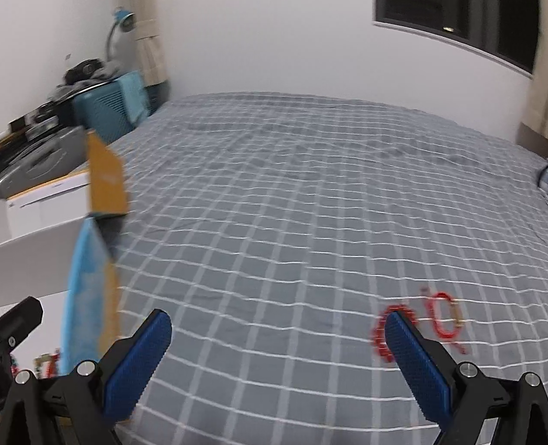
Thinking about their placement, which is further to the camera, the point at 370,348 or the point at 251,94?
the point at 251,94

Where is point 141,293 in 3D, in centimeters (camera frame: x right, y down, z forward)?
(-18.7, 9.6, 33.0)

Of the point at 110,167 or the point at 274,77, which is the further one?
the point at 274,77

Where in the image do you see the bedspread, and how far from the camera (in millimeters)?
(317, 226), 460 millimeters

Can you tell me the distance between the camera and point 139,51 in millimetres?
910

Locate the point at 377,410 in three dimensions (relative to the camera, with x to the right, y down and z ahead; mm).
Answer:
(106, 193, 208)

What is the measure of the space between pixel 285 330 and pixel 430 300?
0.21 meters

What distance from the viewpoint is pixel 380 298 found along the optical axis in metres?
0.33

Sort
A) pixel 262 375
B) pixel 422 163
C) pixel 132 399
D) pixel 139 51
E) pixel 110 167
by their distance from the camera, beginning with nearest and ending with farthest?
pixel 132 399, pixel 262 375, pixel 110 167, pixel 422 163, pixel 139 51

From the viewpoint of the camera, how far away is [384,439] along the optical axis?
0.592 ft

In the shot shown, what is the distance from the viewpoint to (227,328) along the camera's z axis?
11.63 inches

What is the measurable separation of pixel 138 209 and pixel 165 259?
0.19 meters

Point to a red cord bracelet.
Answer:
[444, 317]

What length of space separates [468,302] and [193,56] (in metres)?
1.34

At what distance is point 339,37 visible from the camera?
86.0 centimetres

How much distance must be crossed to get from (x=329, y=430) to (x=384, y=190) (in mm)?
513

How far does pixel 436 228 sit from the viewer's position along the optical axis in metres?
0.46

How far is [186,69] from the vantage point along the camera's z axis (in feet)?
3.54

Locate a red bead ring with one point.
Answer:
[379, 338]

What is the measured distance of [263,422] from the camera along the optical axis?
0.682 ft
